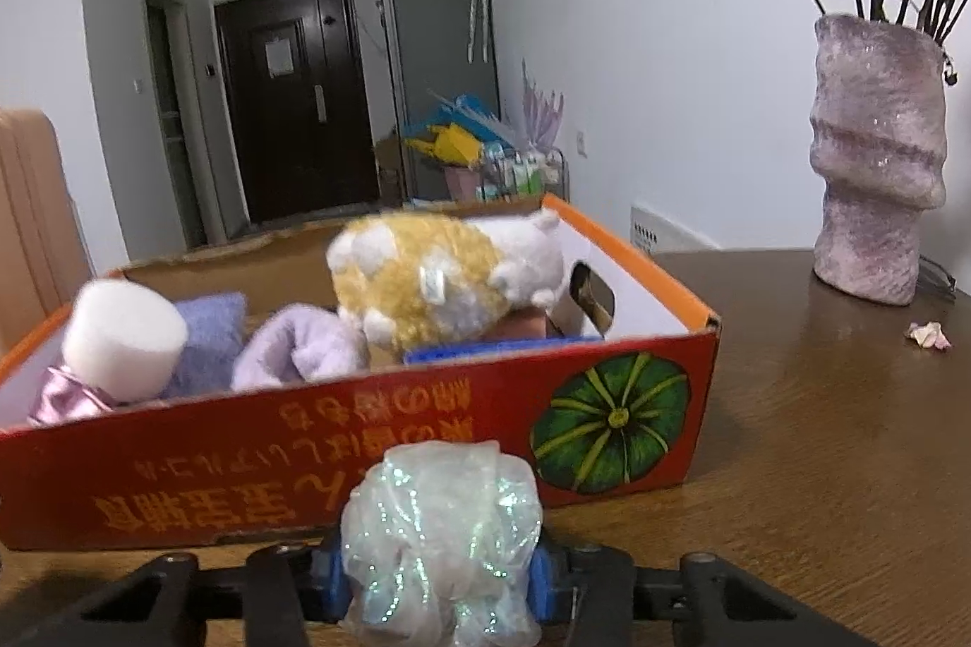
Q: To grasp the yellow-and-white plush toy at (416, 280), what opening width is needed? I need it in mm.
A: 46 millimeters
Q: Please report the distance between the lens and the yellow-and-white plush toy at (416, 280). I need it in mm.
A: 172 millimeters
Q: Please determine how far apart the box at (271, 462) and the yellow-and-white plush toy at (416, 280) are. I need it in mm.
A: 77 millimeters
